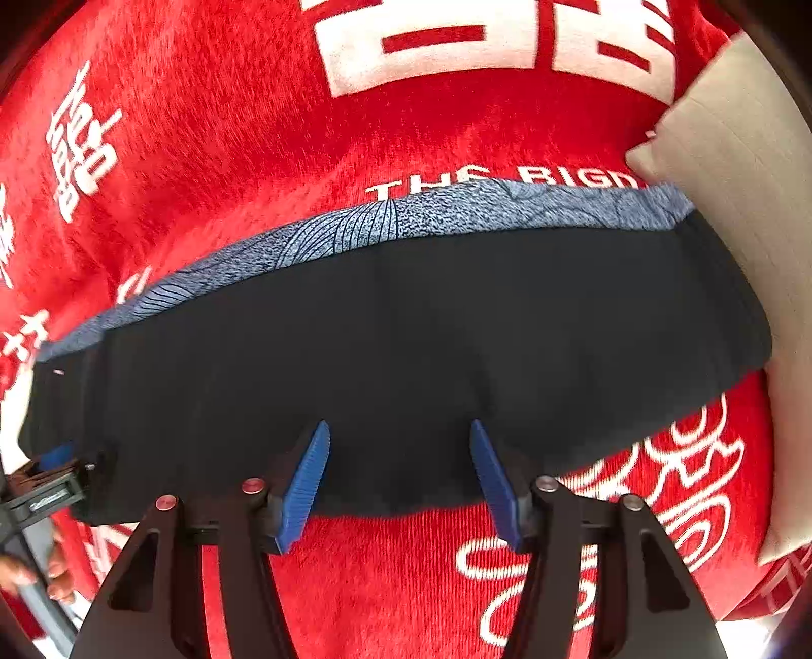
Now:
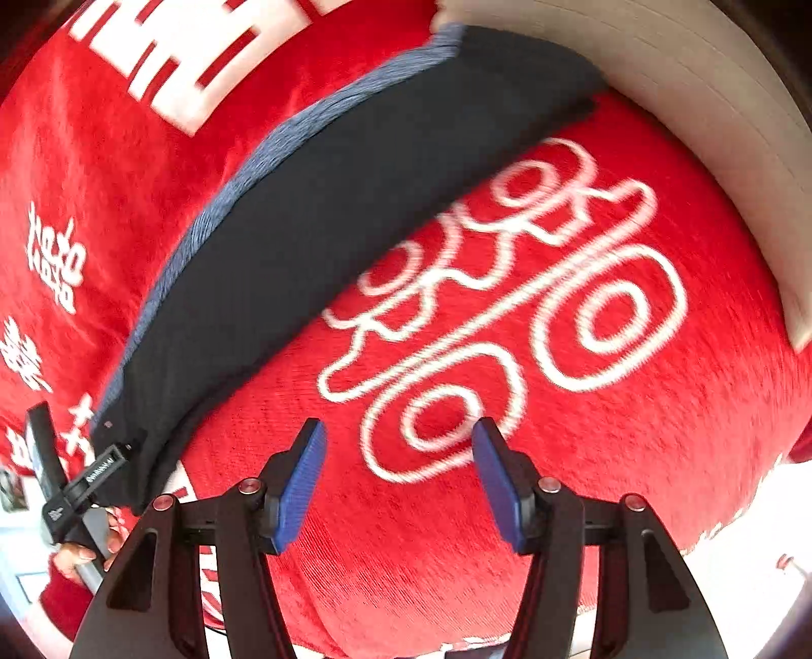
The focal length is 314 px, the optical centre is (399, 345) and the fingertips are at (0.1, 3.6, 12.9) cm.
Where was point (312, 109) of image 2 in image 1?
[532, 192]
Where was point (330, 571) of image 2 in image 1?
out of view
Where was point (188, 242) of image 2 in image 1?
[278, 246]
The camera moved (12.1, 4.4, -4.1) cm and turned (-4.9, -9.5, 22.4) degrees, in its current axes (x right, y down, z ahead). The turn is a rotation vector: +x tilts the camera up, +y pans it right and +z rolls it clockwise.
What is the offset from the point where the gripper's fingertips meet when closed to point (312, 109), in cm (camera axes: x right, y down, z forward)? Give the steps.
Match in image 1: (532, 192)
Lens distortion: too large to triangulate
Depth ≈ 17.5 cm
Right of the camera ≈ -6.4 cm
Down from the camera ≈ -17.3 cm
Offset = (right, down, depth) − fingertips = (-6.4, -17.3, 17.5) − (0.1, 3.6, 12.9) = (-6.5, -20.9, 4.6) cm
Between the fingers? no
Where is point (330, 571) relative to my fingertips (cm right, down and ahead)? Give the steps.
Match in image 1: out of view, so can't triangulate
Depth ≈ 13.8 cm
Right of the camera ≈ -3.8 cm
Down from the camera ≈ 12.6 cm
Offset = (right, down, depth) − fingertips = (-3.8, 12.6, 13.8) − (0.1, 3.6, 12.9) = (-3.9, 9.0, 0.9) cm
Between the fingers? no
